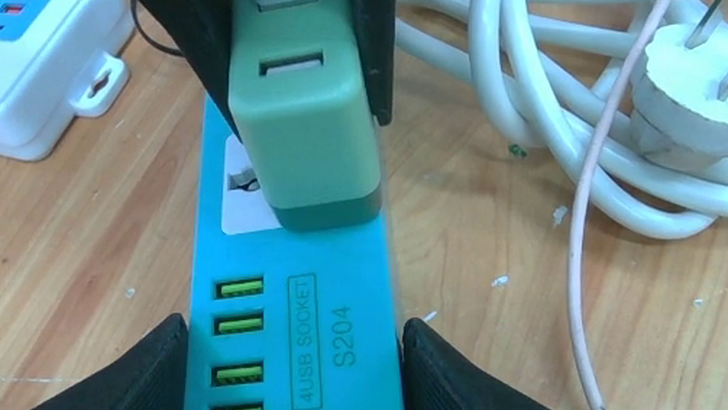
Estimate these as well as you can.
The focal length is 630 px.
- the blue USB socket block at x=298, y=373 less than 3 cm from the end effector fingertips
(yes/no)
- Yes.
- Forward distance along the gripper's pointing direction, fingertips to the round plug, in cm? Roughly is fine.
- 2 cm.
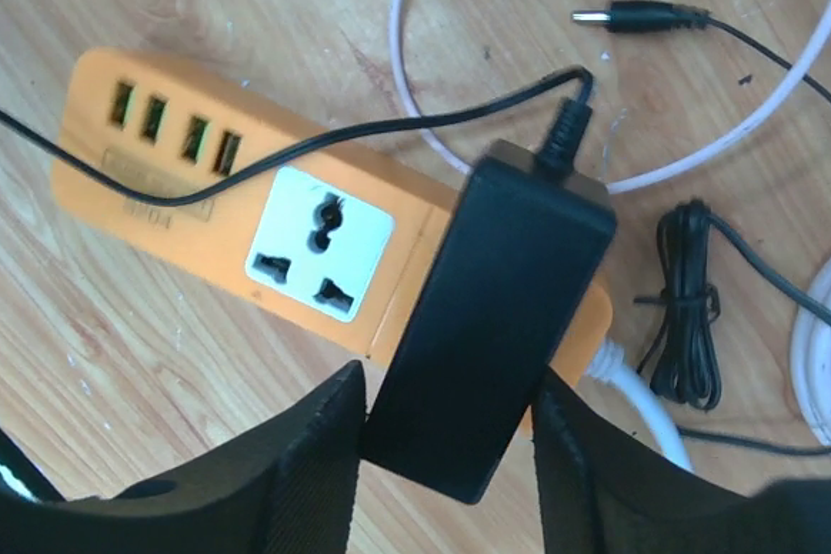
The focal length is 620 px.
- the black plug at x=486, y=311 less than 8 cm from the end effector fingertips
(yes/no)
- Yes.
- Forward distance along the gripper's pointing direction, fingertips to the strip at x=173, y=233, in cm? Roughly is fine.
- 4 cm.
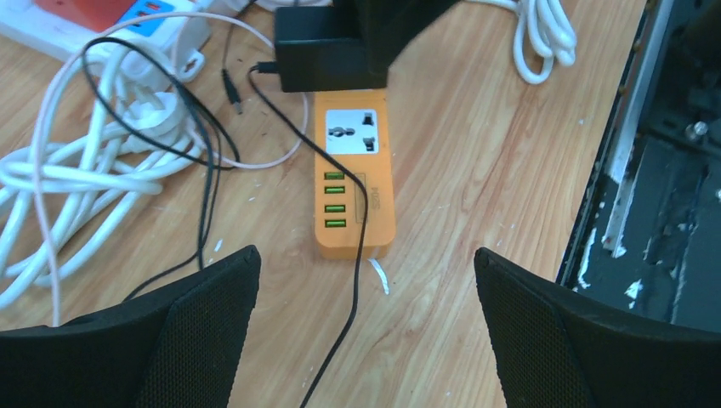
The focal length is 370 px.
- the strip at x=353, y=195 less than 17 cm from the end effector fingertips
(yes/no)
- Yes.
